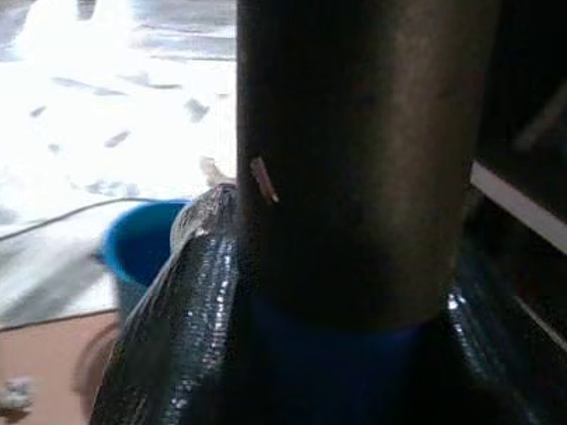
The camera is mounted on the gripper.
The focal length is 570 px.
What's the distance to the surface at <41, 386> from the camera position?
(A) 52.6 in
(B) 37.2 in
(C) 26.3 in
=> (B) 37.2 in
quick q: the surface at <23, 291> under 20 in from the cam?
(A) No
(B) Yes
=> (A) No
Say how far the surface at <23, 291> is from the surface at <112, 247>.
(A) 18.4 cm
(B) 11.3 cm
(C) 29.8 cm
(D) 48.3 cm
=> (C) 29.8 cm
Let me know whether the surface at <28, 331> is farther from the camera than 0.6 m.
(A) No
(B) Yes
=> (B) Yes
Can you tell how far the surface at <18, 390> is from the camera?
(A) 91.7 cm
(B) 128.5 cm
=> (A) 91.7 cm
